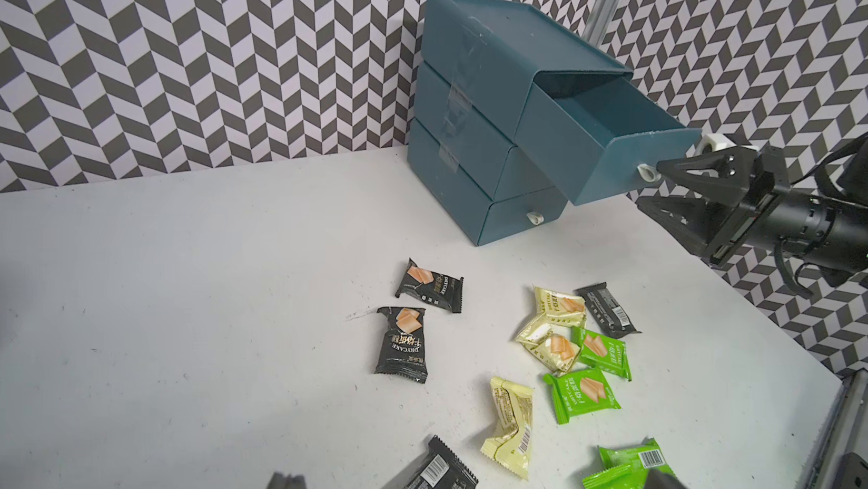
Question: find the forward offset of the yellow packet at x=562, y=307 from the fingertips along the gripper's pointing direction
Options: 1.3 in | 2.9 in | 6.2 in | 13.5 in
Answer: 13.5 in

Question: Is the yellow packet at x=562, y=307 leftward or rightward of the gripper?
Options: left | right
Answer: right

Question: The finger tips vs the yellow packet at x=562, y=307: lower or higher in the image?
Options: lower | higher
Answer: lower

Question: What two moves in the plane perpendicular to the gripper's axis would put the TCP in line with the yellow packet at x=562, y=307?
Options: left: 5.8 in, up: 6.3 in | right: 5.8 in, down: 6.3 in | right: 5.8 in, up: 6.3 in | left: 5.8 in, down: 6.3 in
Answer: right: 5.8 in, down: 6.3 in

